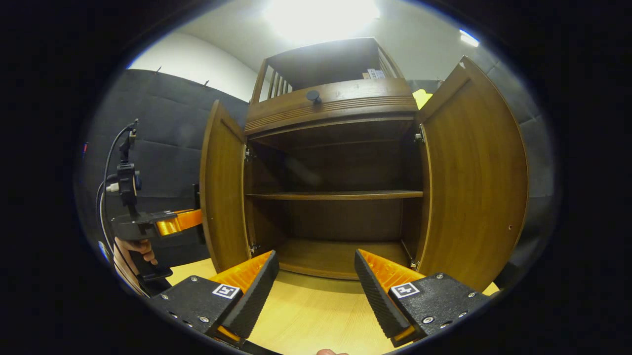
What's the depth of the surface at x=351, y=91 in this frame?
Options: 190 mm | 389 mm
389 mm
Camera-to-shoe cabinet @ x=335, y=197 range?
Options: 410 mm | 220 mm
410 mm
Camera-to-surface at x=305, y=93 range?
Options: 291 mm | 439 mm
439 mm
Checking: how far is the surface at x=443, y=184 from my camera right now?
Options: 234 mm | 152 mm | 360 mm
234 mm
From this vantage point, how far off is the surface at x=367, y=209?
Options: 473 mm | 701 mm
701 mm
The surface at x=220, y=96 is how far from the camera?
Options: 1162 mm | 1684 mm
1162 mm
